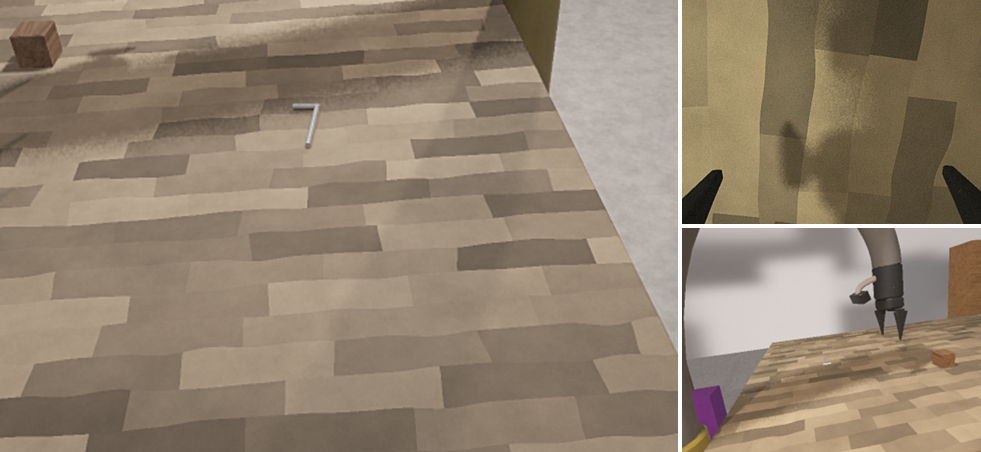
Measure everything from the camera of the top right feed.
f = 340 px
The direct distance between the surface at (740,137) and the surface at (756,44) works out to 65 mm.
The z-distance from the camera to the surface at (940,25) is 189 mm.
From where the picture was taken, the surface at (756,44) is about 196 mm away.
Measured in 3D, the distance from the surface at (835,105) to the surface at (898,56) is 49 mm.
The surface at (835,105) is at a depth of 214 mm.
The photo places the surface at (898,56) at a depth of 198 mm.
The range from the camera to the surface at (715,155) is 232 mm.
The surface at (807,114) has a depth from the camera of 217 mm.
